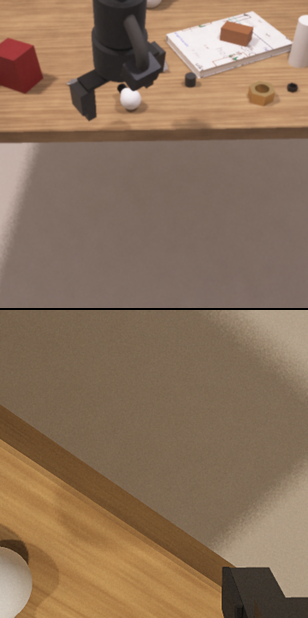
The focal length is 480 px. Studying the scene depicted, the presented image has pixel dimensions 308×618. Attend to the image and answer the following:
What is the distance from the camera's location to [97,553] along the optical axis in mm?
227

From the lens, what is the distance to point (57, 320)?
93.0 cm

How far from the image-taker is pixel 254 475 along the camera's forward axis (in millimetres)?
1070

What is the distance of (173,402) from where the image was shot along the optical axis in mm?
999

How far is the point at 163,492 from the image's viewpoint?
1.099 m

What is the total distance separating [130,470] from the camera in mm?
1076

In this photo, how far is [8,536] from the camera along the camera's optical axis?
0.225m

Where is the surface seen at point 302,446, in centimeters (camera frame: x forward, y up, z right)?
(103.3, 3.8, 31.8)

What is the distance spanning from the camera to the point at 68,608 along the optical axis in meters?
0.244

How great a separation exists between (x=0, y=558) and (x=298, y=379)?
86.4 cm

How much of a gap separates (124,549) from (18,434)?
73 millimetres

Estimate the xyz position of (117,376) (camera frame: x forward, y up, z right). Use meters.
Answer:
(0.977, 0.179, -0.074)

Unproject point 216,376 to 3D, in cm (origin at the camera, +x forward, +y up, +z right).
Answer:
(96.9, 17.7, 12.5)

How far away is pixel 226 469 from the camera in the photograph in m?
1.066
